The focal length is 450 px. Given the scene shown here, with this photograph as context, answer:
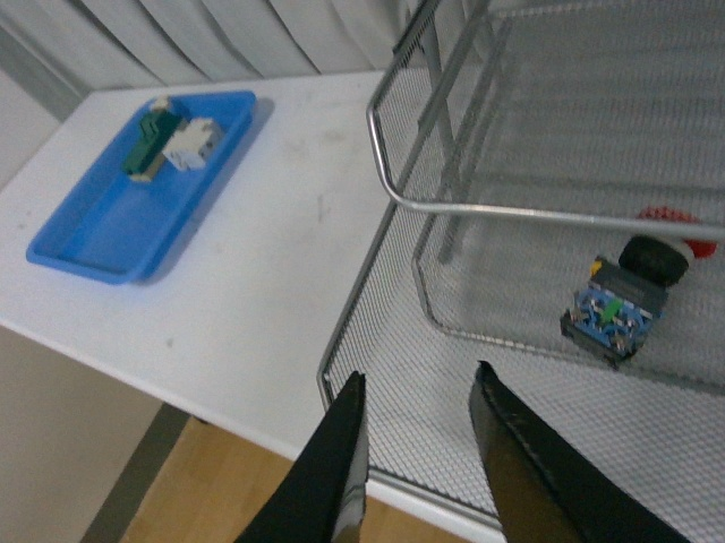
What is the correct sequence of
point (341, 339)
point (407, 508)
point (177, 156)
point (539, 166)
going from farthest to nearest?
point (177, 156) > point (539, 166) > point (407, 508) > point (341, 339)

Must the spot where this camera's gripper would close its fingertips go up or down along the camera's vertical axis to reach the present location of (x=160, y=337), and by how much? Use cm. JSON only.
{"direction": "down", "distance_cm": 4.3}

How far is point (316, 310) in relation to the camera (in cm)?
42.6

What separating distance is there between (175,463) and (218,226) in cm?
80.8

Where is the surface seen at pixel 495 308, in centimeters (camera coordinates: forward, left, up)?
(36.0, -10.6, -2.5)

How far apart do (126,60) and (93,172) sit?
0.224m

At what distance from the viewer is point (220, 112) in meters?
0.649

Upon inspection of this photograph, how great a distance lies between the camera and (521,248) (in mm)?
377

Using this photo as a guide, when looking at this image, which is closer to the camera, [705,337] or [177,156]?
[705,337]

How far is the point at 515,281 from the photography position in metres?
0.365

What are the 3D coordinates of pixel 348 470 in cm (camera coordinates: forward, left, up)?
(7.2, 0.2, -3.1)

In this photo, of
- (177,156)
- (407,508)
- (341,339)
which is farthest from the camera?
(177,156)

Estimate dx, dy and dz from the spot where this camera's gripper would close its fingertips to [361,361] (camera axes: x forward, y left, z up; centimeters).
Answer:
(16.6, 0.8, -2.7)

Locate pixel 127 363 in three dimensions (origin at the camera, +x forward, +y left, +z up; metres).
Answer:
(0.479, 0.252, -0.093)

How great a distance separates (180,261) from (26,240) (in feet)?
1.114

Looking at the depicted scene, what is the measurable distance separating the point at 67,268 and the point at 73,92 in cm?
52.7

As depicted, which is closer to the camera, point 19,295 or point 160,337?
point 160,337

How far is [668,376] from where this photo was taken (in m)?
0.293

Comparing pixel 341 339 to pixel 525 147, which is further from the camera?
pixel 525 147

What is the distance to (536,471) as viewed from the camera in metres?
0.069

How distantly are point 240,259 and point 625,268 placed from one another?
38.1cm

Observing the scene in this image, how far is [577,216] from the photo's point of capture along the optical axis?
21.8 centimetres

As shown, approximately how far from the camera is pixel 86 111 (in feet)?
2.754

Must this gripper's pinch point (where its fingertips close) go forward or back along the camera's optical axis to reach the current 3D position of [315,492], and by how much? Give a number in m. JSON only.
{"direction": "back", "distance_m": 0.036}

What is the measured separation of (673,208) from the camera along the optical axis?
1.129 feet

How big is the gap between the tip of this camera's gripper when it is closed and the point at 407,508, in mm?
250

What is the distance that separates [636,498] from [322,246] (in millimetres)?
327
